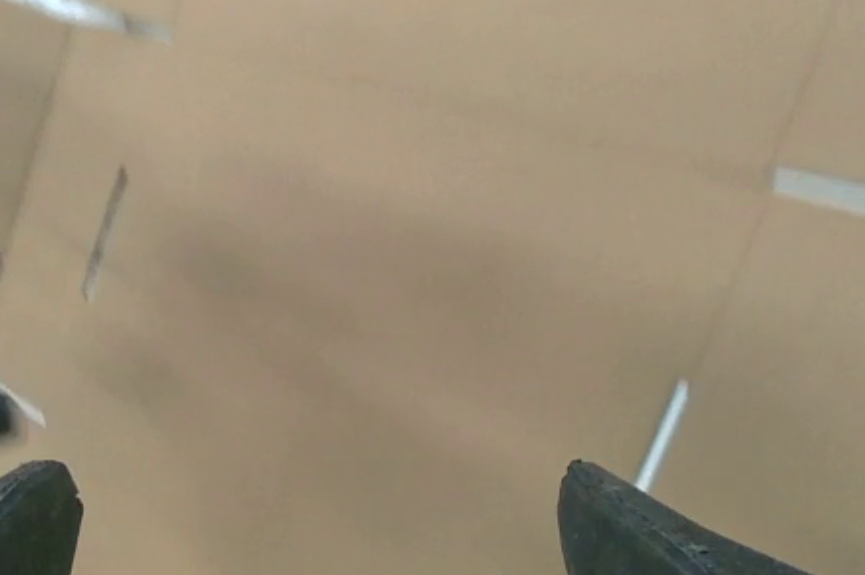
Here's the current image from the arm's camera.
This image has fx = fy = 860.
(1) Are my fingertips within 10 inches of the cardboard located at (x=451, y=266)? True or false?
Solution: true
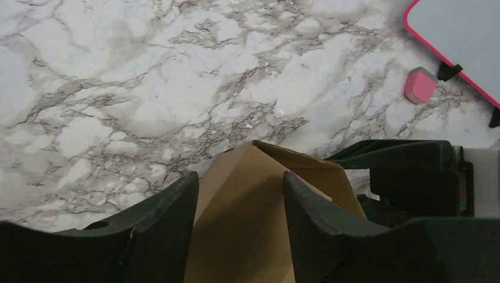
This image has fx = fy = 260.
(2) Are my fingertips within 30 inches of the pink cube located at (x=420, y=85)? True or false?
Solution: true
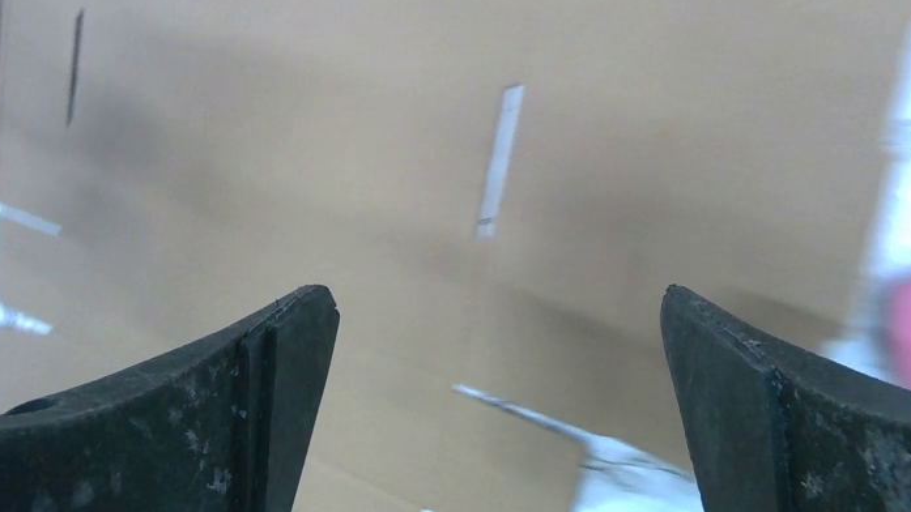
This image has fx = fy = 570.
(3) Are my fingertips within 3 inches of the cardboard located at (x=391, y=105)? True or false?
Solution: false
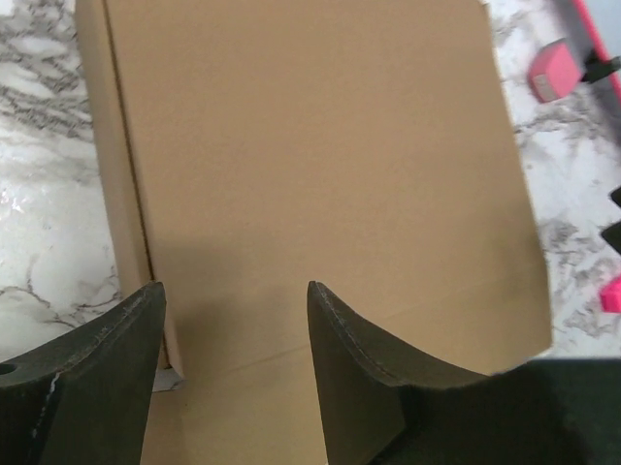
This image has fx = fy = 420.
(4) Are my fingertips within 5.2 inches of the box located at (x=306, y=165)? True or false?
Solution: true
